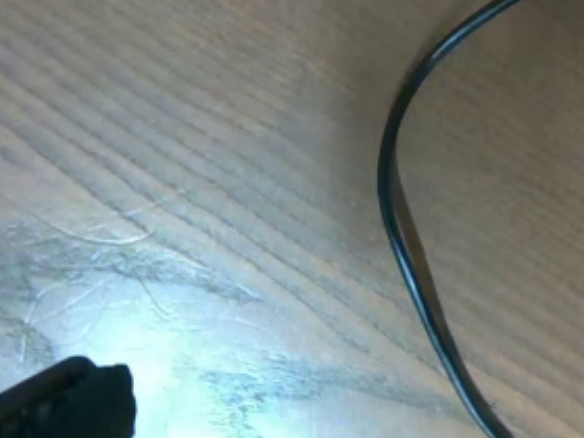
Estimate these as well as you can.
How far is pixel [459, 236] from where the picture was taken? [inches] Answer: about 9.6 inches
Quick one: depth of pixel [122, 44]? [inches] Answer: about 9.6 inches
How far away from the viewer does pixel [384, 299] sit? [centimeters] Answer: about 24.6 centimeters
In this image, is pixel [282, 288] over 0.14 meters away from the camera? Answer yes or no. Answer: yes
